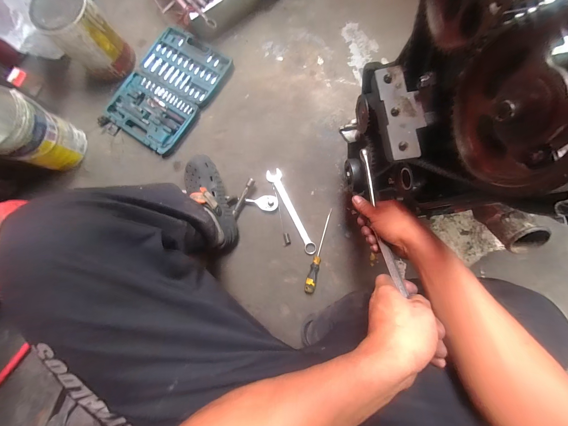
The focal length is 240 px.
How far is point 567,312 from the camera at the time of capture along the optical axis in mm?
657

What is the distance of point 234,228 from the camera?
701 mm

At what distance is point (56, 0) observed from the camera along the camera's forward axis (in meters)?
0.695

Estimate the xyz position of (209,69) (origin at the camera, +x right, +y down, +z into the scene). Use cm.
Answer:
(-25.1, -48.4, 80.7)

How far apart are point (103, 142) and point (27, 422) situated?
0.885 metres

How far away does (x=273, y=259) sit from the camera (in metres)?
0.721

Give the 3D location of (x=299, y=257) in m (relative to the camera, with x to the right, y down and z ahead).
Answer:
(0.048, 0.131, 0.714)

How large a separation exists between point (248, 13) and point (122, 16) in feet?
1.599

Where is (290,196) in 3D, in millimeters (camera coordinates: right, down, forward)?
(19, -50, 737)

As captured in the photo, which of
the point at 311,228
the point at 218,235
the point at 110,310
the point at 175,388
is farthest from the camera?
the point at 311,228

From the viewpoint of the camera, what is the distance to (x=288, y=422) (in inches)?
8.27

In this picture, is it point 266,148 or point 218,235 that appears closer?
point 218,235

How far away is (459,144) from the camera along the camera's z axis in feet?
0.712

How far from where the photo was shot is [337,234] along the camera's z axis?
2.364 feet

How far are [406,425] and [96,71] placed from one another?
1.228m

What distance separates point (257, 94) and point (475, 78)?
2.350 feet

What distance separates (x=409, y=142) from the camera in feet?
0.822

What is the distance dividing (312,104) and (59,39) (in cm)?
76.4

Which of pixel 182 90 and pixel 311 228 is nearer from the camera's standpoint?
pixel 311 228

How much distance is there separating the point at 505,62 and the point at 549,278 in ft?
2.638

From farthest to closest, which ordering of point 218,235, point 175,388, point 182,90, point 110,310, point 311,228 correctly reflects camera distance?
point 182,90 → point 311,228 → point 218,235 → point 175,388 → point 110,310

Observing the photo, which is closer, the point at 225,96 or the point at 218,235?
the point at 218,235

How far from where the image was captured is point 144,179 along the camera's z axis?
0.786 m
